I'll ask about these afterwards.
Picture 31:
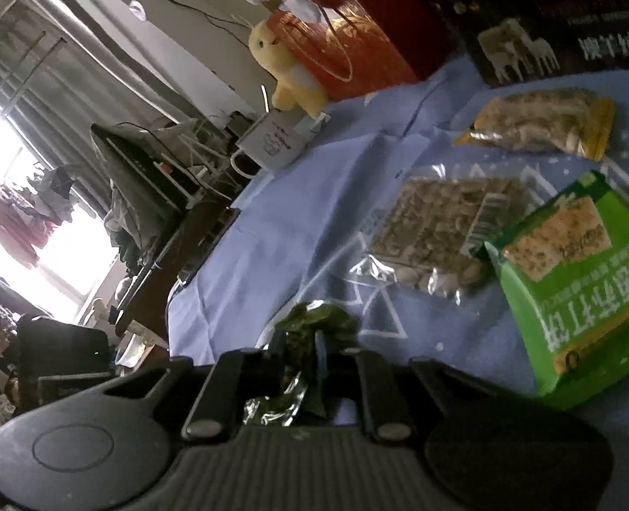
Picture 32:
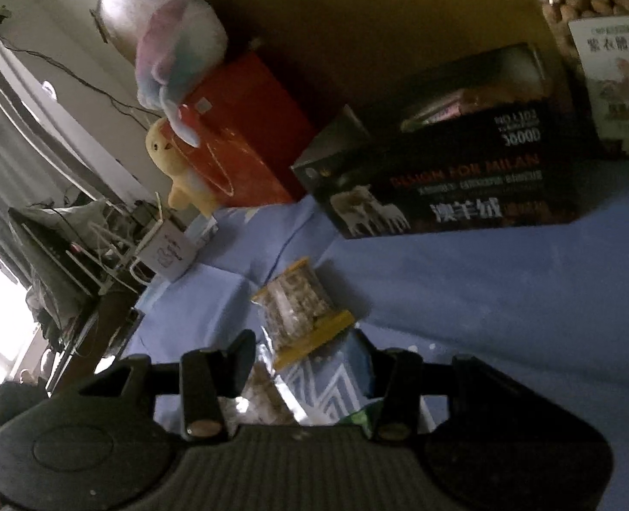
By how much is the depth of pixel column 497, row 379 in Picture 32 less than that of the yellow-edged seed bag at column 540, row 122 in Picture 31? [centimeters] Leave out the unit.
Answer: 5.3
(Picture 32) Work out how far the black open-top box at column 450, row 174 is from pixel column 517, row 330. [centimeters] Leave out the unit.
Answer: 9.5
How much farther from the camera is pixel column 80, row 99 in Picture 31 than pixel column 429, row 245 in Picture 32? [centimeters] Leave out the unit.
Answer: 122.8
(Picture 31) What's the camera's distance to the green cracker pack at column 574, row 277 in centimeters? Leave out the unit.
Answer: 7.3
